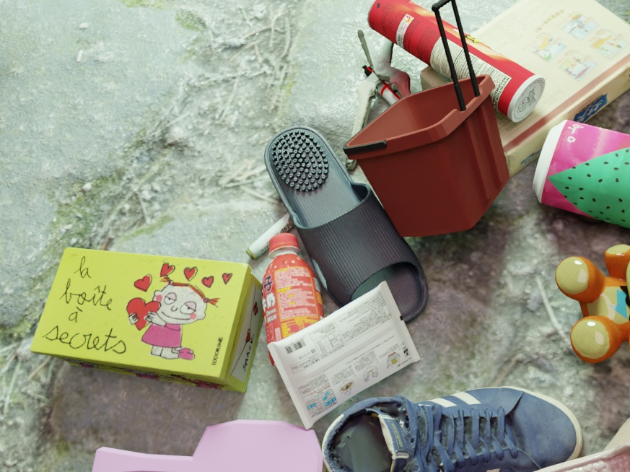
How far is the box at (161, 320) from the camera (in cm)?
70.1
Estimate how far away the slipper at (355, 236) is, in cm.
69.7
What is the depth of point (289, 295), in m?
0.657
